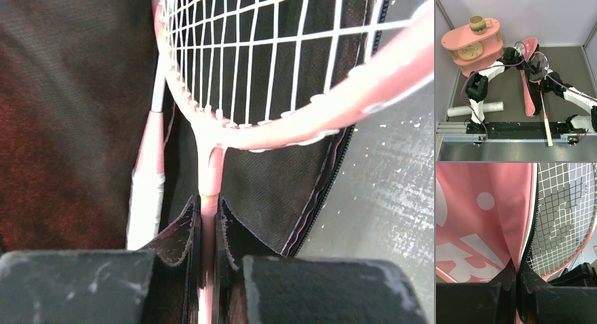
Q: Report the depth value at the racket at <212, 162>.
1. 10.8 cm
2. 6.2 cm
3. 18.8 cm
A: 1
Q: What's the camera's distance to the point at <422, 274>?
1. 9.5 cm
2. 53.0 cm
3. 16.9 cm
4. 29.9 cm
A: 3
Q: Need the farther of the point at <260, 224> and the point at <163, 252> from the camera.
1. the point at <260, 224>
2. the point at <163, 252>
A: 1
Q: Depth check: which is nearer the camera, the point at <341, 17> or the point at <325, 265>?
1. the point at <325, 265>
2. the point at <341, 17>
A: 1
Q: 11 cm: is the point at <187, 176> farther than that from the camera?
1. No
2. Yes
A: 2
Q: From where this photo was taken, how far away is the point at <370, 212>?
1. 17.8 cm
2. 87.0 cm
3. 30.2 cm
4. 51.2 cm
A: 1
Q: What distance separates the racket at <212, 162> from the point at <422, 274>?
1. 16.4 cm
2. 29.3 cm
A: 1
